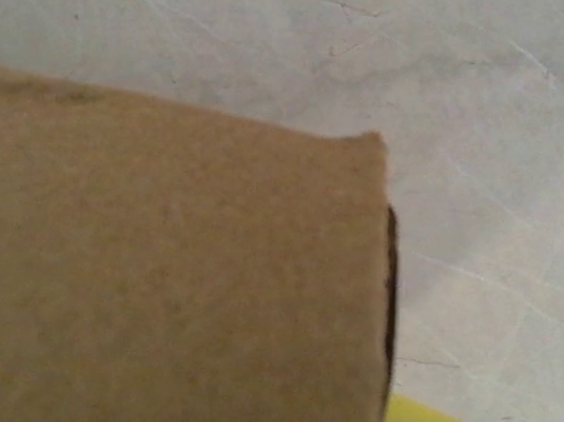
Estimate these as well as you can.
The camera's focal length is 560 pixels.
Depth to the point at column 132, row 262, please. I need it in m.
That's 0.069 metres.
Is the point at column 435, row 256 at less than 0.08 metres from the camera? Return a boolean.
False
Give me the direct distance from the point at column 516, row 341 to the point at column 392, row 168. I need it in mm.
Roughly 64 millimetres in a straight line.
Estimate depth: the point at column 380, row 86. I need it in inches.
Roughly 5.7 inches from the viewpoint.
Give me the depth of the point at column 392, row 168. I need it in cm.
It's 14.8 centimetres away.
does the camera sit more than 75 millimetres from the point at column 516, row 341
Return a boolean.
True
